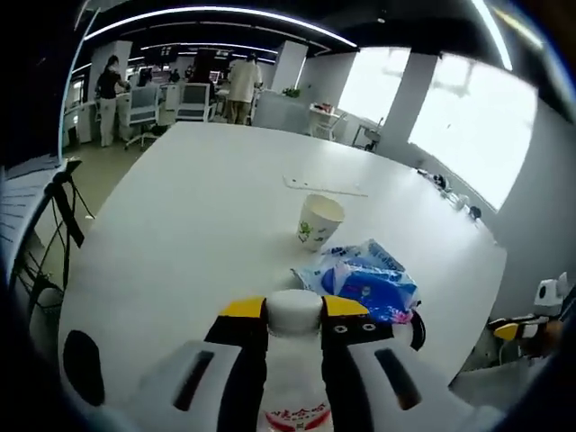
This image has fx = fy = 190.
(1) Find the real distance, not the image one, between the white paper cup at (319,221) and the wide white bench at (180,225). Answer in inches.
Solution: 9.4in.
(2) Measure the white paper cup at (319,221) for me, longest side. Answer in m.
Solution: 0.099m.
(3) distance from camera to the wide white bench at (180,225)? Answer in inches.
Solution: 11.5in.
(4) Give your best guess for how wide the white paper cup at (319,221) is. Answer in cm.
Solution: 6.0cm.
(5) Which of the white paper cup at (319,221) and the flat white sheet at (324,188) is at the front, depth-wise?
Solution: The white paper cup.
